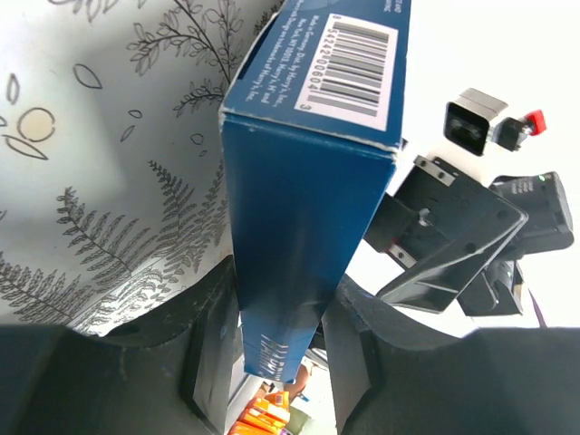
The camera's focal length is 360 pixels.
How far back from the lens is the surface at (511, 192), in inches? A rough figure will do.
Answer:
13 in.
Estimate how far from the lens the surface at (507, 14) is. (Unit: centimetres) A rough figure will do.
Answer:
65 cm.
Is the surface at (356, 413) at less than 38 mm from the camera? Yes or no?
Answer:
No.
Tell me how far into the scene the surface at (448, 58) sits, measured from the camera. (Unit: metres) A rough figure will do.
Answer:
0.70 m.
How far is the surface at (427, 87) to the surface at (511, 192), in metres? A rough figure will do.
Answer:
0.47 m.
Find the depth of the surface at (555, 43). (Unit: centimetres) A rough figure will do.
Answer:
64 cm.
